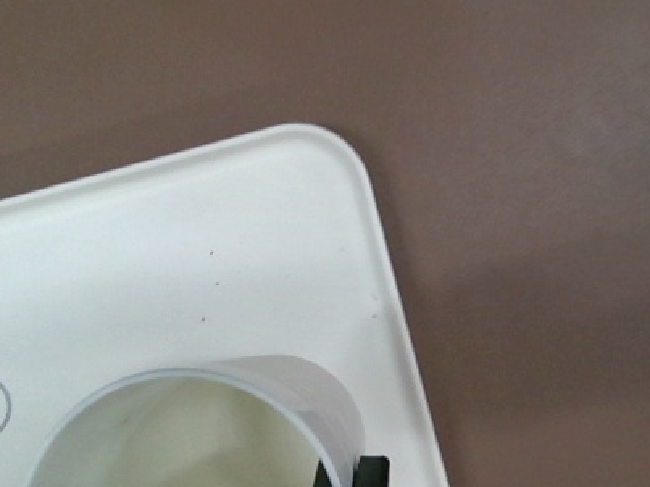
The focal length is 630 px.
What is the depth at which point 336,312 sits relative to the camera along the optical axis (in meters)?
0.285

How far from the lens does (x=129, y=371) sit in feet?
0.979

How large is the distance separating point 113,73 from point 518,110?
0.184m

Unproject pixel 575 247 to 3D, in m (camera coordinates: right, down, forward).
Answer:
(0.114, 0.002, 0.274)

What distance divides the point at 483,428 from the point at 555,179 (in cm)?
11.9

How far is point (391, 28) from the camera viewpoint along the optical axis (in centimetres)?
28.1

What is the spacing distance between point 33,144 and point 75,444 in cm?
19.0

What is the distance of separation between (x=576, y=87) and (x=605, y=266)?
0.269 ft

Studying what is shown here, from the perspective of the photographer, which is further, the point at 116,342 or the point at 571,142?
the point at 116,342

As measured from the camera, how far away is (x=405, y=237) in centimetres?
28.3

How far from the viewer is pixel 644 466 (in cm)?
27.2

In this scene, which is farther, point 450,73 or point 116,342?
point 116,342

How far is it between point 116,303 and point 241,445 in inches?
4.58

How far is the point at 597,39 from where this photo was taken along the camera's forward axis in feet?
0.886

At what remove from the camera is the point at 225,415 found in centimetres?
21.2

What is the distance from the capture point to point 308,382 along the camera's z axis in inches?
8.91

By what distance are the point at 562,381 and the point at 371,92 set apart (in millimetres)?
158

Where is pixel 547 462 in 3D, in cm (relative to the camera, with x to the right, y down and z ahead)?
(10.3, 10.2, 27.7)

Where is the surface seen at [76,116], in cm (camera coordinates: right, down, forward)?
(-11.2, -5.7, 29.9)

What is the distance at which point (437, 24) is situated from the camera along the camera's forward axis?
0.913ft
